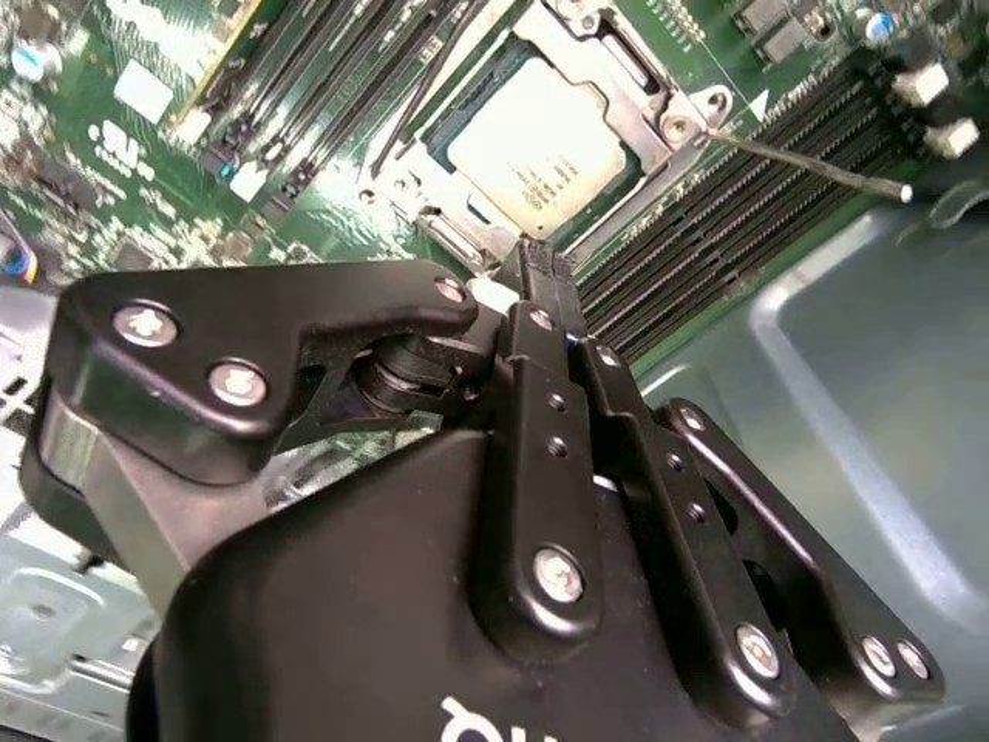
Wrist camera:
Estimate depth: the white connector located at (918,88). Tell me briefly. Approximately 6.3 in.
